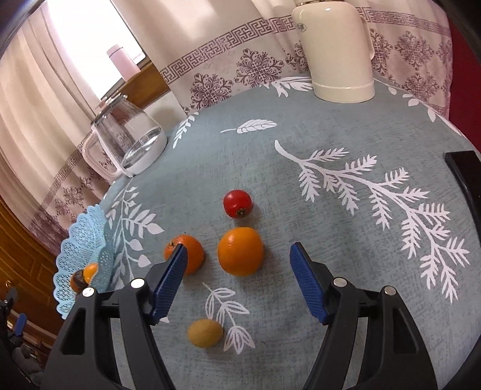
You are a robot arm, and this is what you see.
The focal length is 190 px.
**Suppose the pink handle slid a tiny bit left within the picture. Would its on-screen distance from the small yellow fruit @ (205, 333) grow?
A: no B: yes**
B

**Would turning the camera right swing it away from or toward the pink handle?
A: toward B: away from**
B

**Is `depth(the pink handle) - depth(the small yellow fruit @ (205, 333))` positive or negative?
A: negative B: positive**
B

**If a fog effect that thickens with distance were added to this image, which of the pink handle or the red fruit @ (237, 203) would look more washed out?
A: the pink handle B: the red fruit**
A

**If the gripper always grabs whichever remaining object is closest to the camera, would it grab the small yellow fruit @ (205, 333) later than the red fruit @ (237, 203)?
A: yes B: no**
B

